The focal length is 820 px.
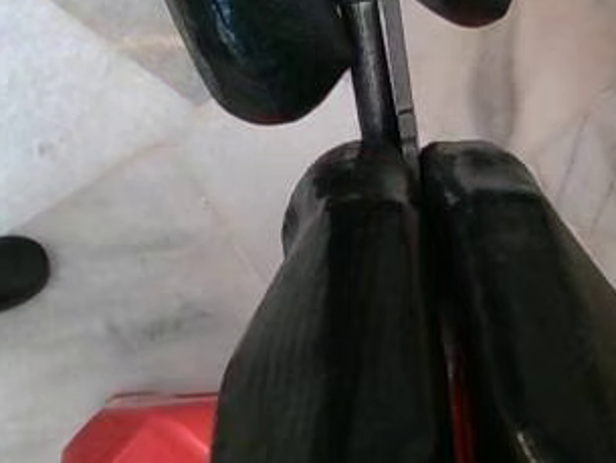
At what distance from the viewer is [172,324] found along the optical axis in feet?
2.517

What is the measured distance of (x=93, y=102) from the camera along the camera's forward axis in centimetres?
81.8

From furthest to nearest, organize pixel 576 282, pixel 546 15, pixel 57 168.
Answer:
pixel 546 15 > pixel 57 168 > pixel 576 282

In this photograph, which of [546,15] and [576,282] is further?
[546,15]

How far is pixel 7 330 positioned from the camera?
0.746 metres

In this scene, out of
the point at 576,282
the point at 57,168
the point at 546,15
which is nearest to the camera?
the point at 576,282

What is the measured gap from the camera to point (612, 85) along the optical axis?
90.5cm

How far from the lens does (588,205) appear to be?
34.12 inches

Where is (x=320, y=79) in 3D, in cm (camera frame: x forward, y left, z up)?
(8.8, -0.1, 1.7)

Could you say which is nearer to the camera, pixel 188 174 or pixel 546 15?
pixel 188 174

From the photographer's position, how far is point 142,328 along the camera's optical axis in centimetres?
76.2

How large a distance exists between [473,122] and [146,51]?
0.355 meters

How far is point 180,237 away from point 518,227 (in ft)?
2.407

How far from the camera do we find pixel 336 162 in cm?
7.8

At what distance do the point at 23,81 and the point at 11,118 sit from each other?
0.130 feet

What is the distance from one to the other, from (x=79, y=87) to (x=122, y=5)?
103 mm

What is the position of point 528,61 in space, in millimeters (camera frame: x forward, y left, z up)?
(900, -252, 194)

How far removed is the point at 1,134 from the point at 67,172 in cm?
7.4

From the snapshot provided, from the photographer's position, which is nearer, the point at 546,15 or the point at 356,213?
the point at 356,213

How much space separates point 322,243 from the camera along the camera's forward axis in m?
0.069

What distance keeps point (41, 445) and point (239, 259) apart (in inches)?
8.90

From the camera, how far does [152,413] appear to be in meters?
0.350

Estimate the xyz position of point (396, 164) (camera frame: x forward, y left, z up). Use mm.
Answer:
(78, -9, 7)
